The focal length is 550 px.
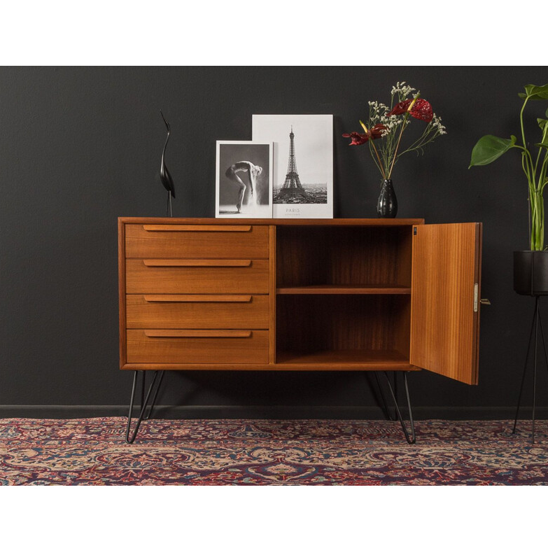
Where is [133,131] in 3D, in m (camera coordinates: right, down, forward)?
(-0.77, -0.78, 3.00)

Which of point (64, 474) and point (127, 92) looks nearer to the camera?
point (64, 474)

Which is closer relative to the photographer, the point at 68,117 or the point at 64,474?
the point at 64,474

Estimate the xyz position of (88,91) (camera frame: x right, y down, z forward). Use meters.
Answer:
(-1.01, -1.00, 3.00)

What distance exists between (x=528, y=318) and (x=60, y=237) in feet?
8.63

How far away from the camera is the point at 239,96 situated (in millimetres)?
2992

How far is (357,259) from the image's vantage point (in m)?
3.00

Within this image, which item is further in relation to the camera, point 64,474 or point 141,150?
point 141,150

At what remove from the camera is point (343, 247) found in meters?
3.00

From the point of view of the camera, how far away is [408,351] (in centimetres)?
274

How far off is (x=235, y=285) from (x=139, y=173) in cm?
93

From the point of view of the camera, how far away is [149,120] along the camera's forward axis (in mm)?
2998

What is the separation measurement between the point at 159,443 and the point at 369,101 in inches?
82.2

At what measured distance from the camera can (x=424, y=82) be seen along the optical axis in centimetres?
298

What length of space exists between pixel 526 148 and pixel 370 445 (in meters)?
1.73

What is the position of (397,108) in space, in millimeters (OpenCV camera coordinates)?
(611, -822, 2712)

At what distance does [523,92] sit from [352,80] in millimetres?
931

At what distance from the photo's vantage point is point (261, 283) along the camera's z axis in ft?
8.41

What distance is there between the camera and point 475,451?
8.44 feet

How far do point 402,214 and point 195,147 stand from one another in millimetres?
1190

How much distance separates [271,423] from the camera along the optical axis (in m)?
2.97
